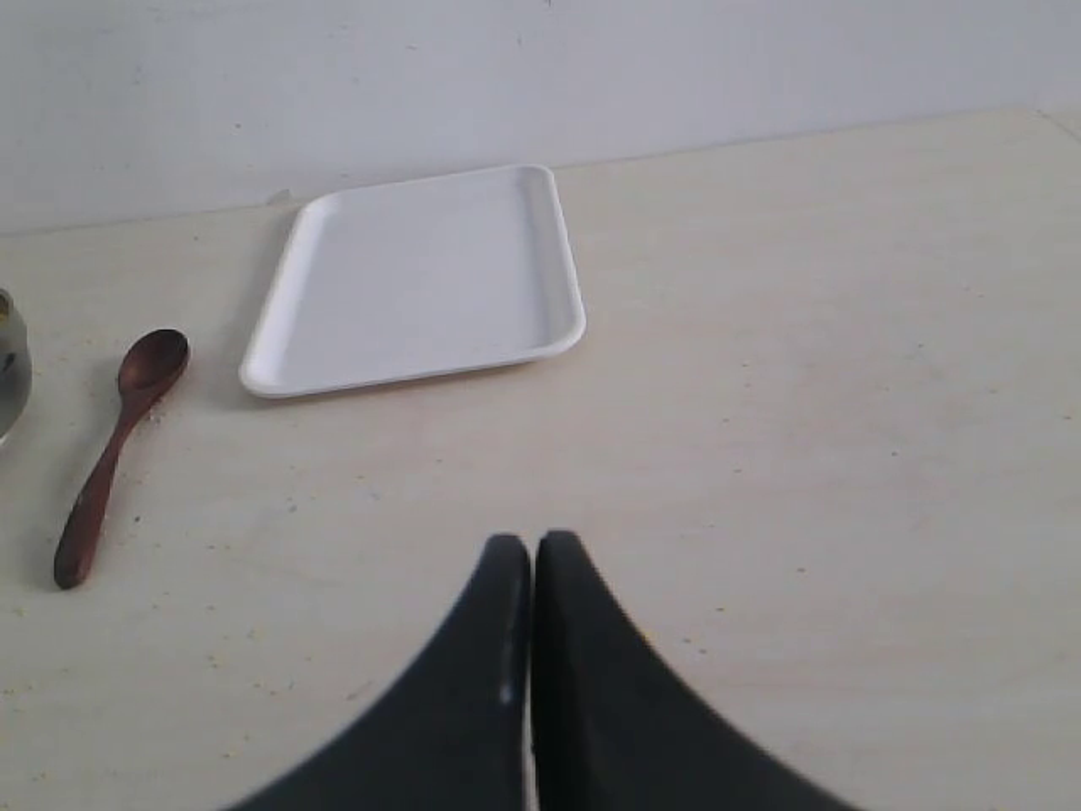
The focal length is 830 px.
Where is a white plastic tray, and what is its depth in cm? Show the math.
Location: (411, 279)
Edges: (265, 301), (571, 256)
Size in pixels = √((571 - 265)² + (301 - 256)²) = 309 px
Actual size ≈ 19.5 cm
Depth = focal length · actual size / size in pixels = 830 · 19.5 / 309 = 52.4 cm
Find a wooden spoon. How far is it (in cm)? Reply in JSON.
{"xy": [156, 362], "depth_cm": 49.0}
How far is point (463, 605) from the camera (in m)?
0.09
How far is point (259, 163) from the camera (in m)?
0.66
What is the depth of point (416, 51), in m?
0.61
